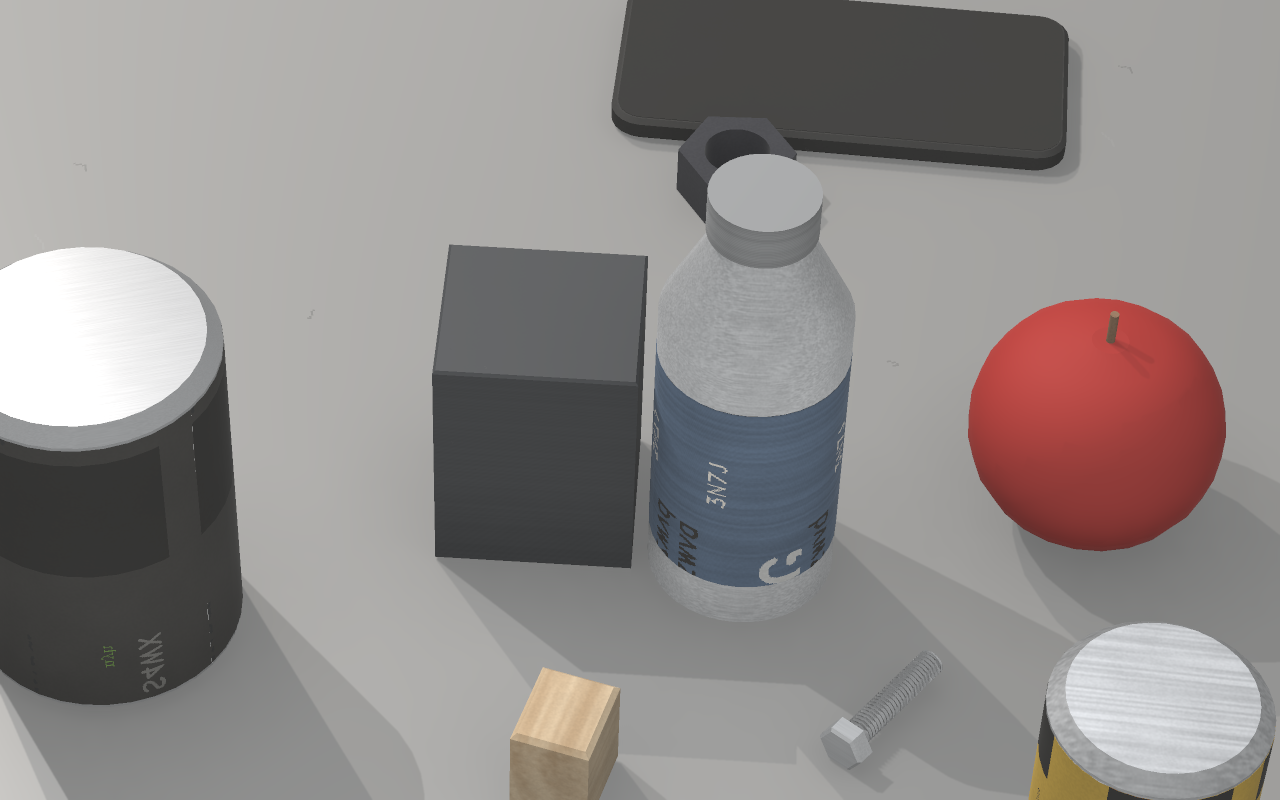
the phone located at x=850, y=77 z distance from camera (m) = 1.189
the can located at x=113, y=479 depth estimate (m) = 0.941
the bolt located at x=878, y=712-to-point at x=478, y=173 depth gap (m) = 0.161
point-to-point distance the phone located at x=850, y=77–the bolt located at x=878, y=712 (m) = 0.265
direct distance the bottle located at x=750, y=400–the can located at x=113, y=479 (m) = 0.168
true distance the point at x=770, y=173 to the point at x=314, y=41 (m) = 0.290
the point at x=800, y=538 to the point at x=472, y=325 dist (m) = 0.108
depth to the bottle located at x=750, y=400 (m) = 0.972
